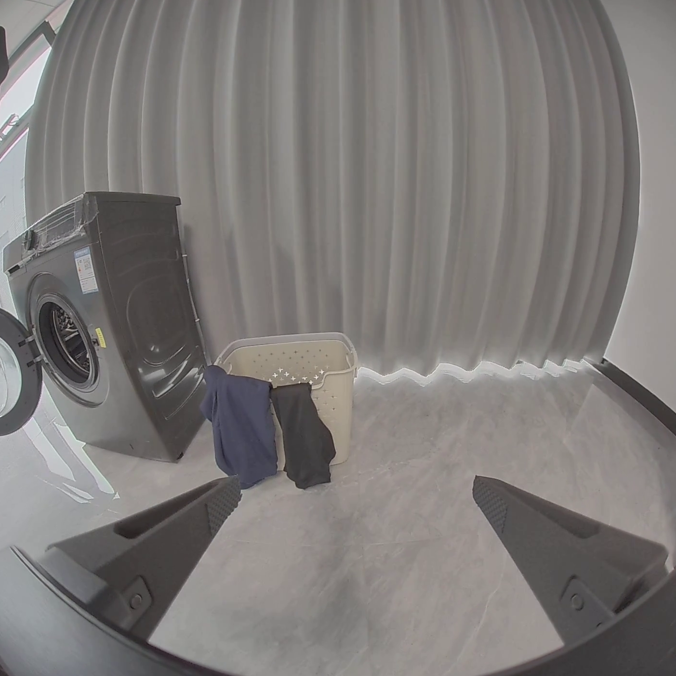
Query: Looking at the picture, what's the actual width of the black garment @ (306,437)?
A: 11.5 cm B: 6.0 cm
Result: A
Query: What distance is the blue garment @ (235,404) from the camera at?
A: 54.0 cm B: 115.5 cm
Result: A
Query: what depth is the black garment @ (306,437) at
A: 12.6 cm B: 27.3 cm C: 58.9 cm D: 127.3 cm
Result: C
